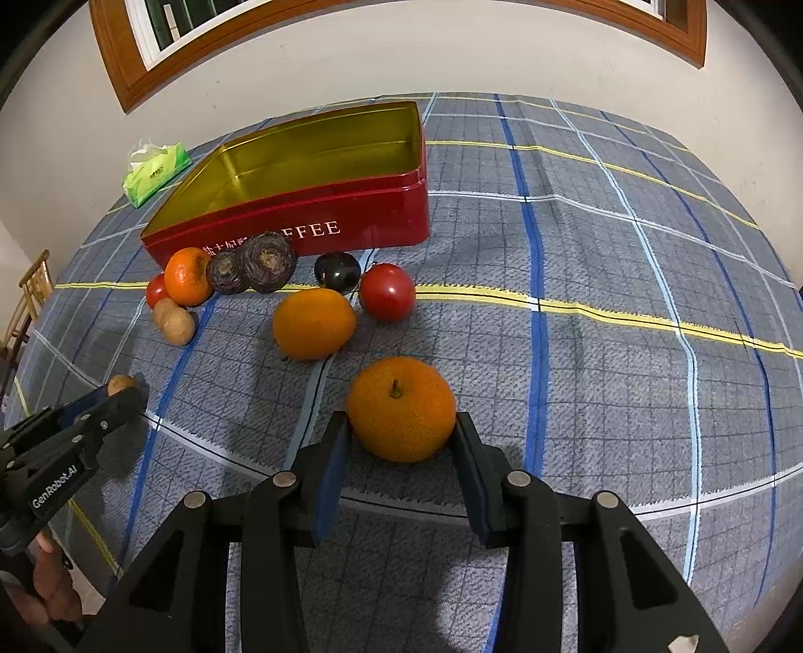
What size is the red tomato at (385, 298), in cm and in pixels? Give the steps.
Actual size ≈ 2.8 cm
Edge pixels: (382, 320), (392, 264)
Apparent size = √((392 − 382)² + (320 − 264)²) = 57 px
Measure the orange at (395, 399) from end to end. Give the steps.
Actual size ≈ 4.0 cm
Edge pixels: (374, 362), (429, 456)
Apparent size = √((429 − 374)² + (456 − 362)²) = 109 px
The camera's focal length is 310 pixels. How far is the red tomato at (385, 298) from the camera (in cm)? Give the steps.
Depth = focal length × actual size ÷ apparent size = 310 × 2.8 ÷ 57 = 15.2 cm
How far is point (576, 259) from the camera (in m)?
0.170
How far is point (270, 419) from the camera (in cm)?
14.0
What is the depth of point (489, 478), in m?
0.078
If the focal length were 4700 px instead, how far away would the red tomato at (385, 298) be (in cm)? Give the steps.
Depth = focal length × actual size ÷ apparent size = 4700 × 2.8 ÷ 57 = 230.9 cm
